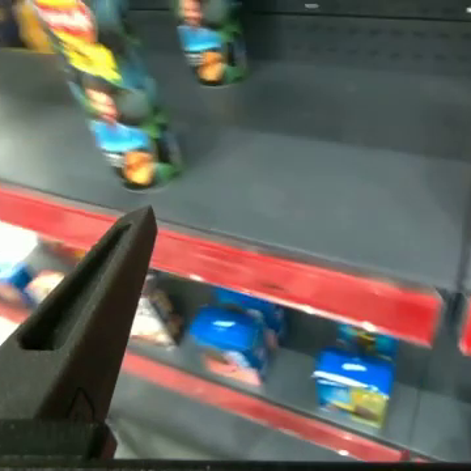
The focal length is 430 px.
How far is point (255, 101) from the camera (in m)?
0.497
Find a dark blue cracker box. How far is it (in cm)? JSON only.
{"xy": [225, 332], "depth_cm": 61.8}
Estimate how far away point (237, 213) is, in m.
0.378
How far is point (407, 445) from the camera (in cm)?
61.9
